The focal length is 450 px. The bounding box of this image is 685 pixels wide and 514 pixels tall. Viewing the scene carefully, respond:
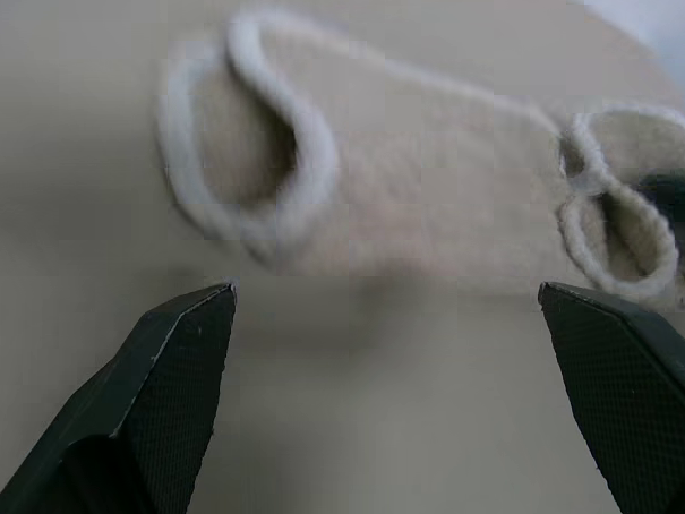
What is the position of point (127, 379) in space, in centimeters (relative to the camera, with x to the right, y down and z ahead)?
(-3.0, 1.7, 6.3)

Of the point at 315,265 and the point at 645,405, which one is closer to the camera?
the point at 645,405

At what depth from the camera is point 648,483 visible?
65mm

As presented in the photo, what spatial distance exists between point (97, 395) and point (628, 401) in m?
0.080

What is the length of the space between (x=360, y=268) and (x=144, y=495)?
104 millimetres

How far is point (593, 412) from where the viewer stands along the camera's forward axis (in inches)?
3.15

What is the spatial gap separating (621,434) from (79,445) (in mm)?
80

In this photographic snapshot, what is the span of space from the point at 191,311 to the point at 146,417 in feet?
0.071

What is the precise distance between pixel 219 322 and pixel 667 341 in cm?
7.9

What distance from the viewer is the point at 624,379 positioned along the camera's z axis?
0.232 feet

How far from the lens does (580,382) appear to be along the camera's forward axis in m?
0.085

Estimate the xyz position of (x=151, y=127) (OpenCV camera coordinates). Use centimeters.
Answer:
(-6.0, -4.1, 14.1)

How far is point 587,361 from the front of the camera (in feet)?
0.272

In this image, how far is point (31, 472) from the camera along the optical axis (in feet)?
0.174

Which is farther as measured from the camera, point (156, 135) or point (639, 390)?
point (156, 135)

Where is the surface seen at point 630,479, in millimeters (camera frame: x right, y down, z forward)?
(46, 35, 69)

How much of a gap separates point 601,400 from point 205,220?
109 millimetres

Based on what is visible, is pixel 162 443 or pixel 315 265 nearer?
pixel 162 443

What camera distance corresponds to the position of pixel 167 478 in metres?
0.066

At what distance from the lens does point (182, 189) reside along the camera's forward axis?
0.135m

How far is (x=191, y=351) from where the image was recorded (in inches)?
3.00
